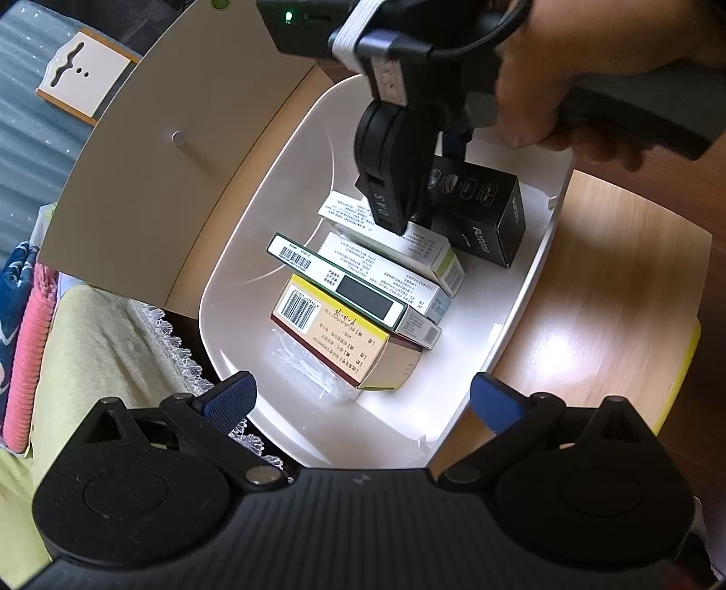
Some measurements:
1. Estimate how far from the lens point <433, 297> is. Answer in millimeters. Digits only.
258
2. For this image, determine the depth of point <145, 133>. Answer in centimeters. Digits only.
29.6
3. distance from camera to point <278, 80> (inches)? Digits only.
14.9
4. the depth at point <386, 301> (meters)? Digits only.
0.221
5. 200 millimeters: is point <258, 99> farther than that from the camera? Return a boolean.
true
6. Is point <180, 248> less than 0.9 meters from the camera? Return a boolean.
true
